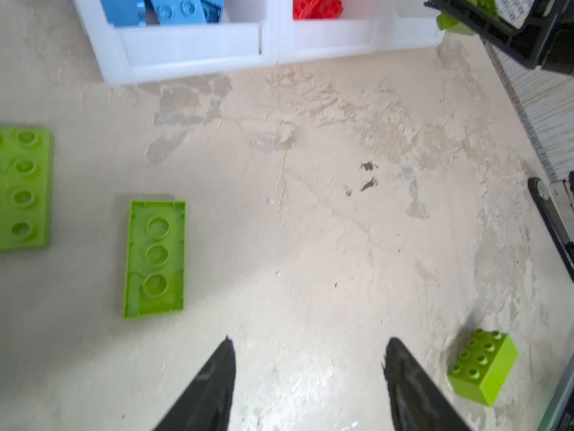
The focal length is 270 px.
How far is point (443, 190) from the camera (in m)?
0.323
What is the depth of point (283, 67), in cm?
26.2
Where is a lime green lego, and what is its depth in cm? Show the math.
Location: (5, 215)
Edge pixels: (3, 250), (9, 126)
Size in the image = √((9 − 3)² + (250 − 126)²) = 124 px
Actual size ≈ 6.4 cm
Distance from the camera = focal length × actual size ÷ size in the image = 270 × 6.4 ÷ 124 = 13.9 cm
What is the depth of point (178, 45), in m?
0.177
